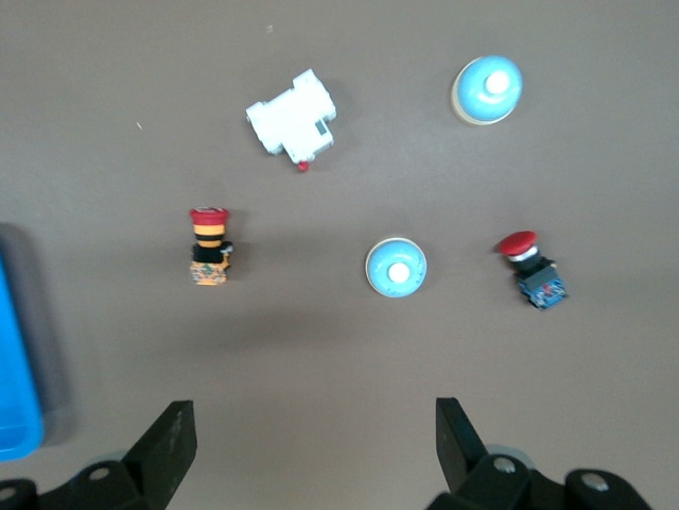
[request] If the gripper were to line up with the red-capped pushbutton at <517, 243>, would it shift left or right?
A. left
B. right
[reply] B
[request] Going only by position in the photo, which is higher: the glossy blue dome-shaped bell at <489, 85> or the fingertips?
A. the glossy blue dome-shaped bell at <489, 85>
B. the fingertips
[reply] A
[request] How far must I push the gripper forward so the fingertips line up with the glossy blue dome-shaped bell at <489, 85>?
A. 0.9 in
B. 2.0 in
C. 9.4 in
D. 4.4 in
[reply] C
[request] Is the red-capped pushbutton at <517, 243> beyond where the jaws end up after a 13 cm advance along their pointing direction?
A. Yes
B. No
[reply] A
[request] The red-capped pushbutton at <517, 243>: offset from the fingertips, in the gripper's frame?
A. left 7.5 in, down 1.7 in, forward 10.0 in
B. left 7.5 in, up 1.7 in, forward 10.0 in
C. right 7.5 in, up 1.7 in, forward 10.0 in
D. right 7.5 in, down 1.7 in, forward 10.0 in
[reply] C
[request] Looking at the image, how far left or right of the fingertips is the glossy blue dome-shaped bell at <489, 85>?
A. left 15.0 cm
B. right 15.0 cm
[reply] B
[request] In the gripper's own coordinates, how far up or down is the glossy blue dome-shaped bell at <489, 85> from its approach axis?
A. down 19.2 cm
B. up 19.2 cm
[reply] B
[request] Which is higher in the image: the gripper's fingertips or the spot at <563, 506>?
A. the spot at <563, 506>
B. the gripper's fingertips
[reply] B
